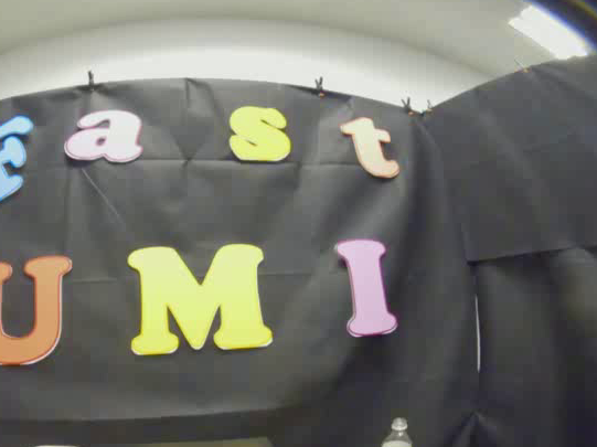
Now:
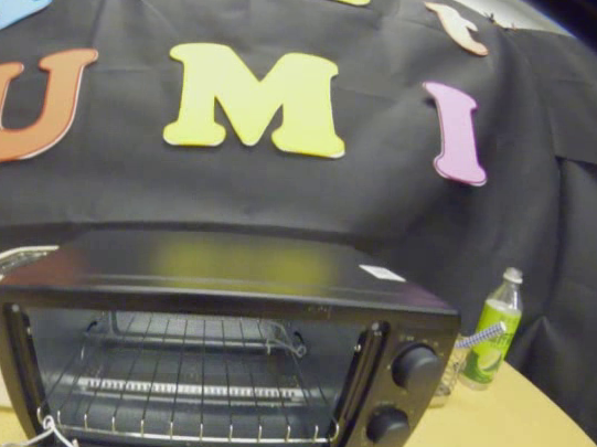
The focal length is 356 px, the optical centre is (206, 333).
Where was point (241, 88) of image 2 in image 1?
[186, 294]
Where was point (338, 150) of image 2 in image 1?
[266, 339]
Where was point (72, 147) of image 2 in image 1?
[63, 356]
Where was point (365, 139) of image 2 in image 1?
[288, 321]
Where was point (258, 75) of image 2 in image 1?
[199, 278]
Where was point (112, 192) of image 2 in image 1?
[99, 394]
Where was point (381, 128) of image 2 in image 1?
[301, 306]
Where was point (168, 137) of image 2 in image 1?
[135, 349]
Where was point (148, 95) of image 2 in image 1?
[115, 307]
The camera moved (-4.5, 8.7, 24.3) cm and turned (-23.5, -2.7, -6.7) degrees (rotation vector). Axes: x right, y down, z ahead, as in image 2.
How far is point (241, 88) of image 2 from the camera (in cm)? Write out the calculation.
Same point in image 1: (186, 294)
Lens distortion: too large to triangulate
Estimated depth ≈ 50.6 cm
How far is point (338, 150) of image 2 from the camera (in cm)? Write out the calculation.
Same point in image 1: (266, 339)
Lens distortion: too large to triangulate
Estimated depth ≈ 54.9 cm
